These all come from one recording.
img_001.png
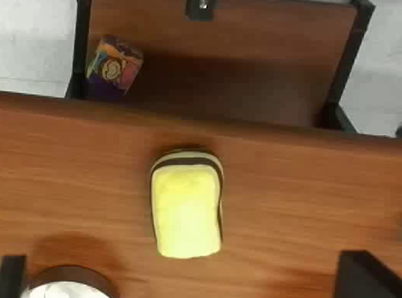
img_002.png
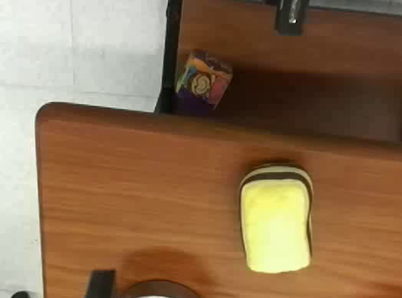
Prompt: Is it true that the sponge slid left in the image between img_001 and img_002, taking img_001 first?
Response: No

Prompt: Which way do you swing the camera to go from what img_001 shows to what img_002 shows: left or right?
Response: Left

